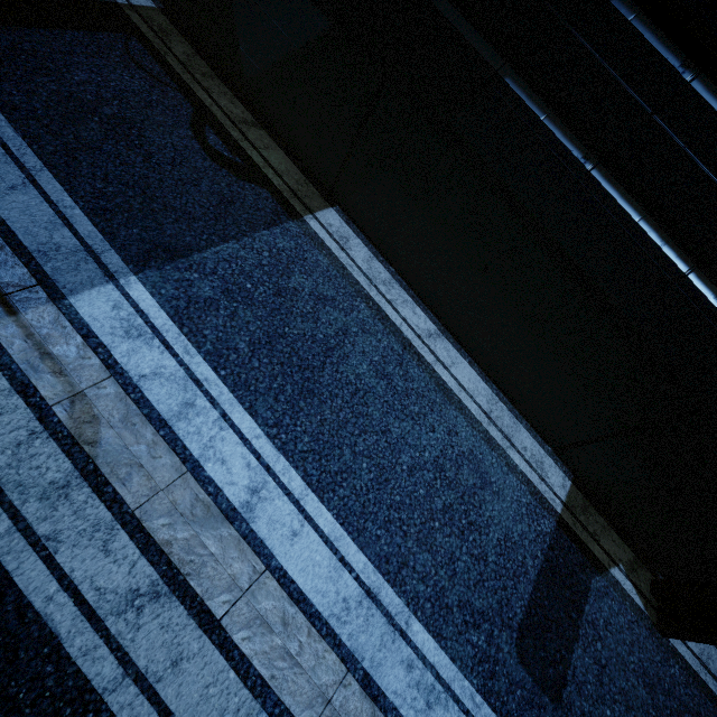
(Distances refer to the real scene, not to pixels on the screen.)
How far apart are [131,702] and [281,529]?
64.2 inches

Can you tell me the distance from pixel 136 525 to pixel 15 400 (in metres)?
1.60

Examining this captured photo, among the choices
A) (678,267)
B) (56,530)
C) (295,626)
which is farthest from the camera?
(678,267)

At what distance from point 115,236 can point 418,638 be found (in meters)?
5.81

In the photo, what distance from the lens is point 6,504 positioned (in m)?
2.94

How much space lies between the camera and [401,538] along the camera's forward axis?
4320 millimetres

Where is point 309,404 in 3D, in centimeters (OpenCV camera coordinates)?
(-62, 59, 455)

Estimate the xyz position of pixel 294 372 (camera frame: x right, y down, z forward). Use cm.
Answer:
(-84, 18, 465)

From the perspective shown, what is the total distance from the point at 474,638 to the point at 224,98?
905cm

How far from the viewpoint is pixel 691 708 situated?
514cm

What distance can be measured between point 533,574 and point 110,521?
17.0 ft

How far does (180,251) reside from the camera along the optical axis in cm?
468

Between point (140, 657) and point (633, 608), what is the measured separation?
6.64 m

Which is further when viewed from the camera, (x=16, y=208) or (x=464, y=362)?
(x=464, y=362)

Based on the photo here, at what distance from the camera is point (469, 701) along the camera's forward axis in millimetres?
3863

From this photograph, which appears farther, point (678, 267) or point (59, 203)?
point (59, 203)

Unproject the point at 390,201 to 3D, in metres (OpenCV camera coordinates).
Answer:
(0.52, -2.55, 5.80)

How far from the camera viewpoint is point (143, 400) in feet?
12.3

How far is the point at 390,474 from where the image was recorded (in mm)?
4625

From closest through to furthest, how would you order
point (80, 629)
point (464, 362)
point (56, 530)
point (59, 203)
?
point (80, 629), point (56, 530), point (59, 203), point (464, 362)

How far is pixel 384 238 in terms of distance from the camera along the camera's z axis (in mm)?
6219

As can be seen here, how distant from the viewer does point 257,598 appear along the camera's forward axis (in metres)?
3.40

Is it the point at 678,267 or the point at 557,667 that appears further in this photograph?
the point at 557,667
